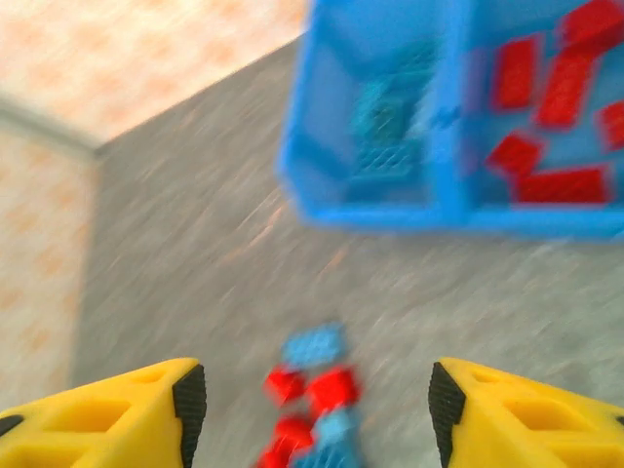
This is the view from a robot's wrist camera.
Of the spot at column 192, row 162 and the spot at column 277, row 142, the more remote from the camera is the spot at column 192, row 162.
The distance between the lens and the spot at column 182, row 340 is 20.8 inches.
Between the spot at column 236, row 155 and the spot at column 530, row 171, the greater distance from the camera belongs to the spot at column 236, row 155.
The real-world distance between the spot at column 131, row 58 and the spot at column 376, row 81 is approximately 16.3 inches.
